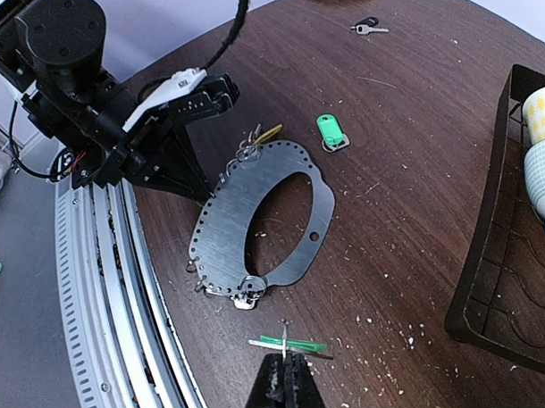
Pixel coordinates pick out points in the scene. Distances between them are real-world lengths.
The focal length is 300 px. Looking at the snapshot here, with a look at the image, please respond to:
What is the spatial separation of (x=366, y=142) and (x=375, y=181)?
5.2cm

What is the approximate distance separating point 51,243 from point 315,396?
46.5cm

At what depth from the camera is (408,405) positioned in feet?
0.621

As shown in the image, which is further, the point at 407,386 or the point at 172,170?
the point at 172,170

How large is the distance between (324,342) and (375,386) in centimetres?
5.8

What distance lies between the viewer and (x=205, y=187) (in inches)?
11.76

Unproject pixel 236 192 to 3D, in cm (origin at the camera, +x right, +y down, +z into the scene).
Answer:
(-3.7, -1.2, 31.4)

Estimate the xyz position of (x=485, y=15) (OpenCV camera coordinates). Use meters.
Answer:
(0.392, -0.351, 0.389)

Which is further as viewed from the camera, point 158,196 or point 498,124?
point 158,196

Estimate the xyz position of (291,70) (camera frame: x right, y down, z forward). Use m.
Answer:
(0.027, -0.192, 0.410)

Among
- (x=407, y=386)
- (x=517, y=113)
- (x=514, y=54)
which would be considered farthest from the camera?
(x=514, y=54)

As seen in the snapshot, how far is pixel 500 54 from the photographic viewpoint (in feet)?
1.101

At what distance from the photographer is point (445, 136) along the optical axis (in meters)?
0.296

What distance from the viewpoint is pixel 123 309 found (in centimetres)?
29.6

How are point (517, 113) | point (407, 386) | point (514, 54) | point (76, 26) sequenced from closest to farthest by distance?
point (76, 26) → point (407, 386) → point (517, 113) → point (514, 54)

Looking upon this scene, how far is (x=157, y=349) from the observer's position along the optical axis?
0.267m

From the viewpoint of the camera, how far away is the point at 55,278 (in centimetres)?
34.0

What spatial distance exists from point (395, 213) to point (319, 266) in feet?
0.288

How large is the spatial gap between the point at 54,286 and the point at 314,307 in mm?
347

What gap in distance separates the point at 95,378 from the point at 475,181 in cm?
46.0

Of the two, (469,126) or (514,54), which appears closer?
(469,126)

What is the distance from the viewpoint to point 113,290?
0.311m

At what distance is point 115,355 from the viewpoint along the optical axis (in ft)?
0.885
